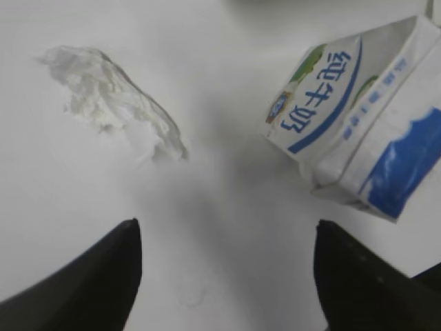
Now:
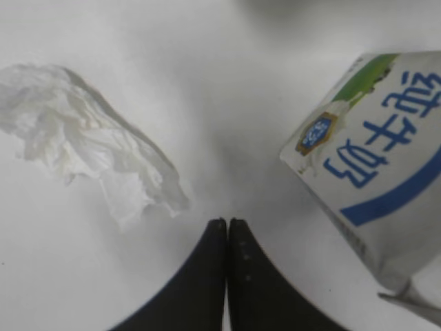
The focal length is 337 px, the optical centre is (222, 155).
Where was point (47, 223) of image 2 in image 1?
[79, 170]
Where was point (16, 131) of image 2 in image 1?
[67, 84]
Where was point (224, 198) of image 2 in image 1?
[216, 152]
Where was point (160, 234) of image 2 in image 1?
[166, 180]
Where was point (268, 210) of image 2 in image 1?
[250, 162]
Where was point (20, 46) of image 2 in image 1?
[64, 33]
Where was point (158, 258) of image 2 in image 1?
[165, 201]
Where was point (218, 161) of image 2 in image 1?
[211, 121]
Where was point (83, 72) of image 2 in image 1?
[109, 53]
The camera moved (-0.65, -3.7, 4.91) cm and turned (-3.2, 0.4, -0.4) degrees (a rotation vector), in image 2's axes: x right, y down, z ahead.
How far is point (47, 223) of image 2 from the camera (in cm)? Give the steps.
Match in image 1: (79, 170)
Lens distortion: small
Without the rotation = (79, 170) rotated by (3.2, -0.4, 0.4) degrees = (76, 150)
Disparity in y = 150 - 223 = -73 px
Pixels from centre = 150 - 155 = -5 px
Depth = (focal length * move down - pixels from centre * move ahead) / disparity = (337 * (-3.7) - (-5) * 4.91) / (-73) = (-1246.9 - (-24.55)) / (-73) = -1222.35 / (-73) = 16.7 cm
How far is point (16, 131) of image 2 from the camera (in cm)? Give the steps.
Match in image 1: (67, 84)
Lens distortion: small
Without the rotation = (67, 84) rotated by (3.2, -0.4, 0.4) degrees = (63, 63)
Disparity in y = 63 - 131 = -68 px
Pixels from centre = 63 - 155 = -92 px
Depth = (focal length * move down - pixels from centre * move ahead) / disparity = (337 * (-3.7) - (-92) * 4.91) / (-68) = (-1246.9 - (-451.72)) / (-68) = -795.18 / (-68) = 11.7 cm
